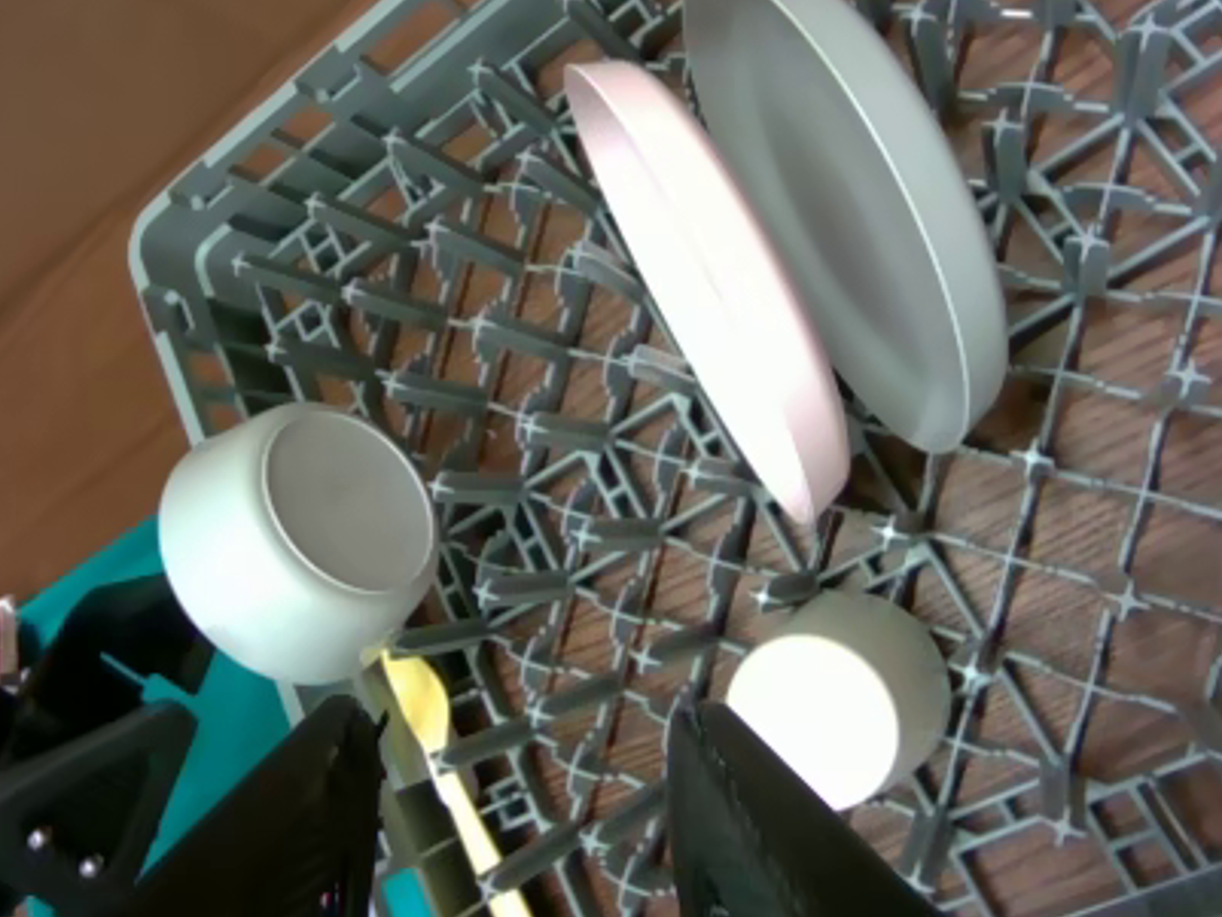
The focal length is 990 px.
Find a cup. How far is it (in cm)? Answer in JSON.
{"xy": [842, 693], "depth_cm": 32.2}
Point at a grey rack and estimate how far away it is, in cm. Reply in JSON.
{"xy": [400, 208], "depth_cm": 56.1}
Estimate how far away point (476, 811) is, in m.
0.462
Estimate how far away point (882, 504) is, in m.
0.421
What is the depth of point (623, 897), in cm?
44.9
